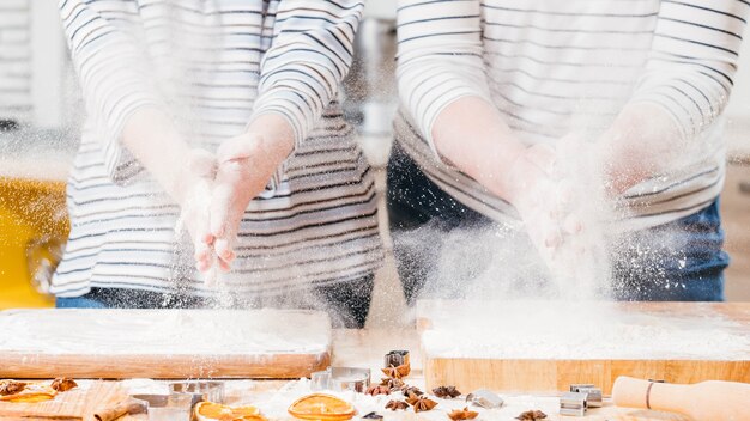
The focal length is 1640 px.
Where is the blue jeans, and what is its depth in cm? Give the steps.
Position in the image: (631, 255)
Endpoints: (389, 217), (725, 267)
Size in the image = √((725 − 389)² + (267 − 217)²) = 340 px
Physical size ≈ 41.5 cm
Depth = focal length × physical size / size in the image = 1640 × 41.5 / 340 = 200.2 cm
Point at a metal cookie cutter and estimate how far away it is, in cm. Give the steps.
Position in the image: (340, 379)
Endpoints: (310, 380), (369, 378)
Size in the image = √((369 − 310)² + (380 − 378)²) = 59 px
Physical size ≈ 6.0 cm
Depth = focal length × physical size / size in the image = 1640 × 6.0 / 59 = 166.8 cm
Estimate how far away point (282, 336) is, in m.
1.790
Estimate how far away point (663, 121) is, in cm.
193.0
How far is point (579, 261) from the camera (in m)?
1.938
